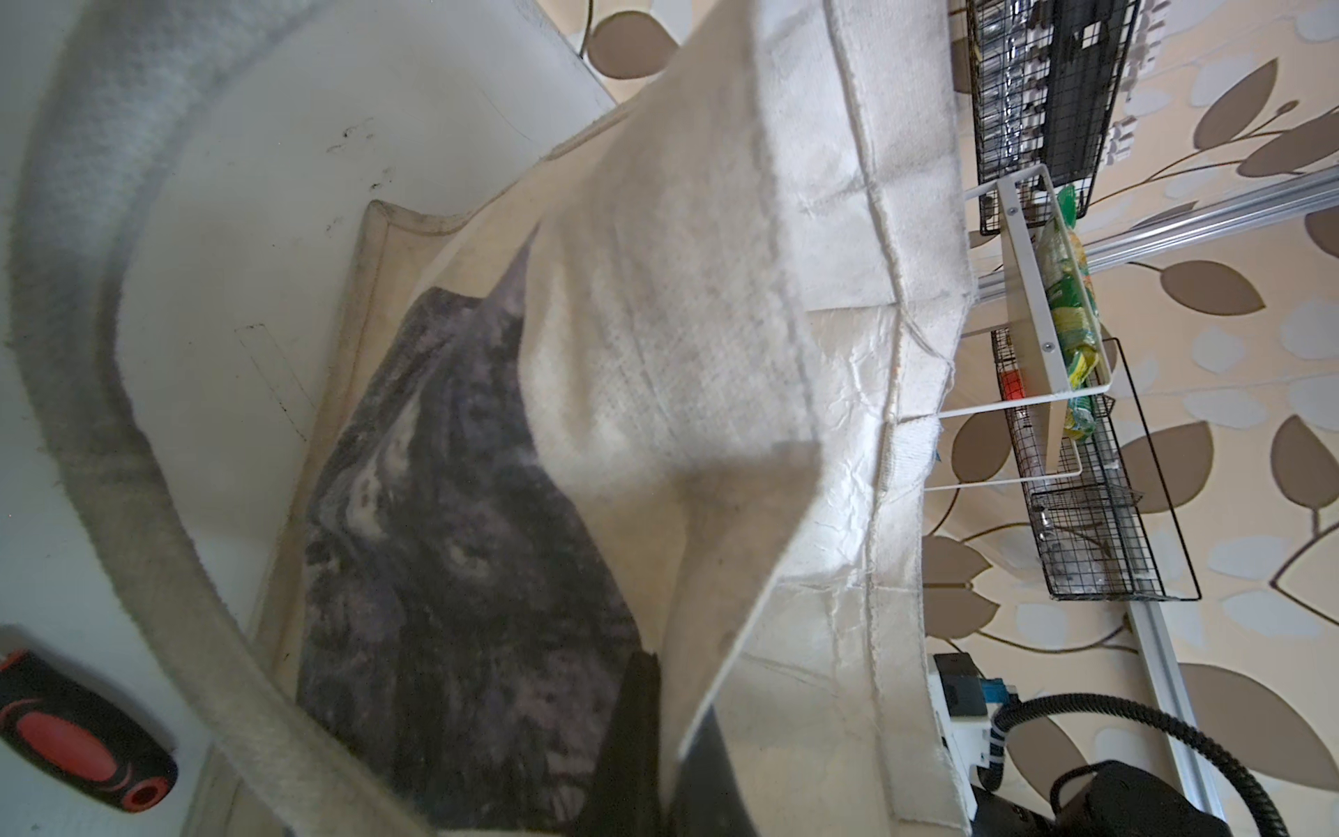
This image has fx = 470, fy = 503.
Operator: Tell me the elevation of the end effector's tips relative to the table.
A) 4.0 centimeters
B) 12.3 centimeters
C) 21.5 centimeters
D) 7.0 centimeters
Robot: C
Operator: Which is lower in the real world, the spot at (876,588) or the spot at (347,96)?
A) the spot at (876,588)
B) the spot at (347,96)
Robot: B
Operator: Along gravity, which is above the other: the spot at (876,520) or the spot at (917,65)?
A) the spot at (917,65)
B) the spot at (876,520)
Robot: A
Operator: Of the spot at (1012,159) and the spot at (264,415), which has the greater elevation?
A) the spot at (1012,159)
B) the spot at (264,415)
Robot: A
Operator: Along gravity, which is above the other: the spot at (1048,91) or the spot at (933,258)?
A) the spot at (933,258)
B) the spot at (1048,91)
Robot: B
